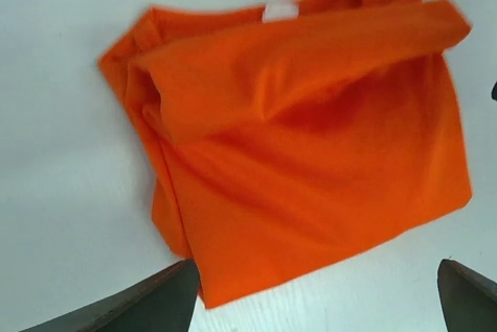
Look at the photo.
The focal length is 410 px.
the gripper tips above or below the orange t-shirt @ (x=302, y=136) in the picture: below
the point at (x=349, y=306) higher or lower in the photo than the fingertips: lower
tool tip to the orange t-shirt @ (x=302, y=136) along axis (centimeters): 14
